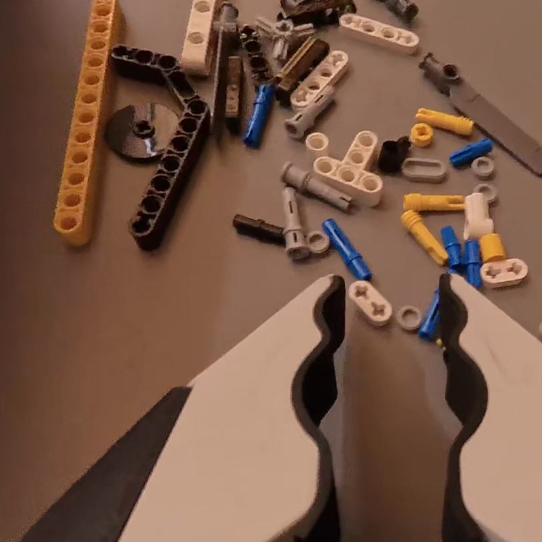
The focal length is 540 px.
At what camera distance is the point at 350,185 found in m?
0.175

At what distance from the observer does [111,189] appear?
19.2 cm

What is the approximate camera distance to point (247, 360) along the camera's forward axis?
10.4 cm

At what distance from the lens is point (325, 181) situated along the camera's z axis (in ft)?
0.590

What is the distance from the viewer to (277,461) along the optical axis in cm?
7.9

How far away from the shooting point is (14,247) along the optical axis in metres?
0.185

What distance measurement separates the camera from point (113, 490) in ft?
0.261
